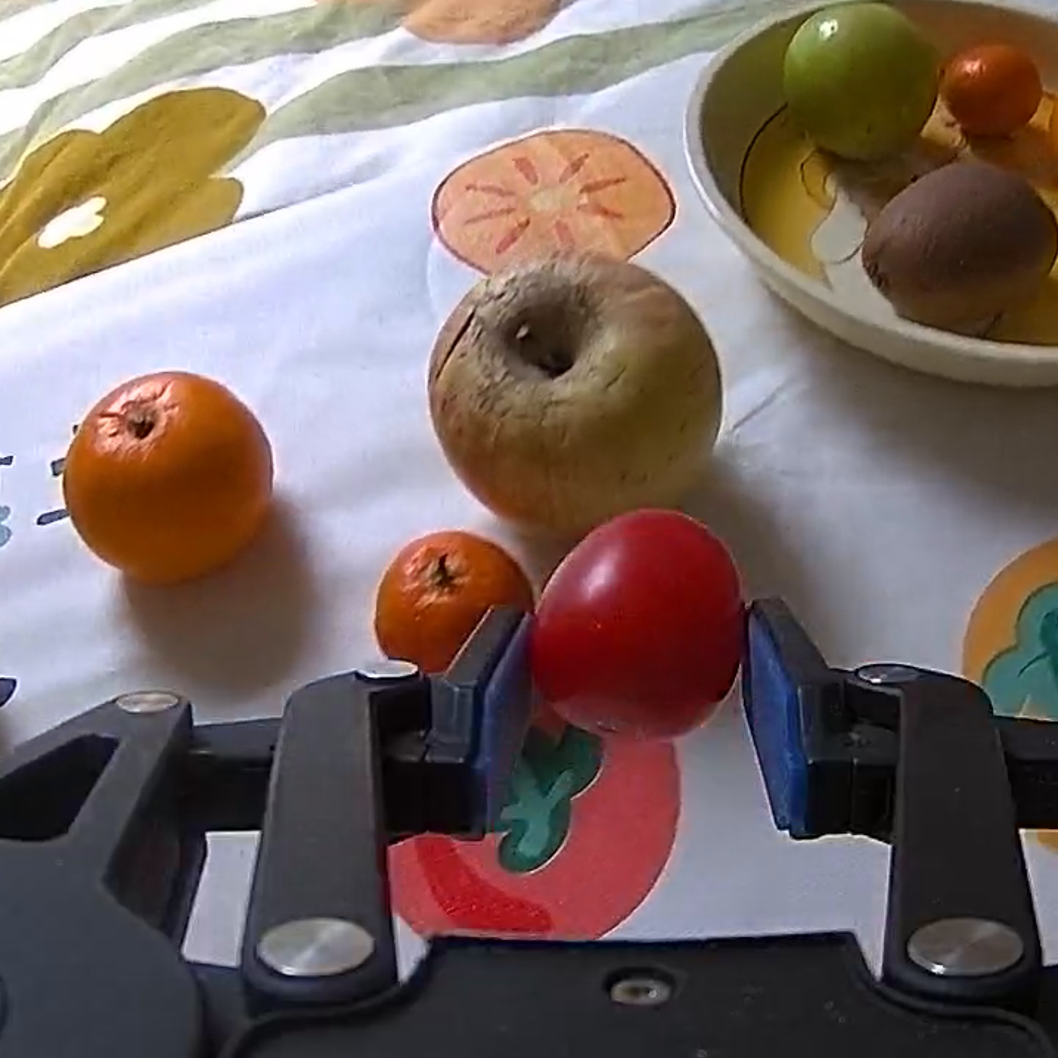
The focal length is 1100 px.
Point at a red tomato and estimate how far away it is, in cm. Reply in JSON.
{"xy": [639, 620], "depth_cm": 13.9}
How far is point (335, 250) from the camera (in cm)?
37.1
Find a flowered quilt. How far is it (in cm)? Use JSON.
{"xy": [81, 74], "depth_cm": 79.1}
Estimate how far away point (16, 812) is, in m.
0.081
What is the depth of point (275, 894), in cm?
6.7
